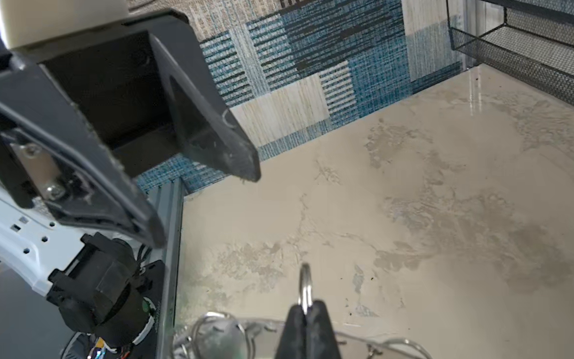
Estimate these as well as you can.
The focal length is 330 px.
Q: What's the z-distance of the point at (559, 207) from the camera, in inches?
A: 16.4 inches from the camera.
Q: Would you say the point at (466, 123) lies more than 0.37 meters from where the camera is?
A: yes
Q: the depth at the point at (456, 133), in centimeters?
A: It's 56.8 centimeters away.
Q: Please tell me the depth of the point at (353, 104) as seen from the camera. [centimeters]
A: I'd estimate 75.4 centimeters.
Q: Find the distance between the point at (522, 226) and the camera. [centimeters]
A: It's about 41.6 centimeters away.
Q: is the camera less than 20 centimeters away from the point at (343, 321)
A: no
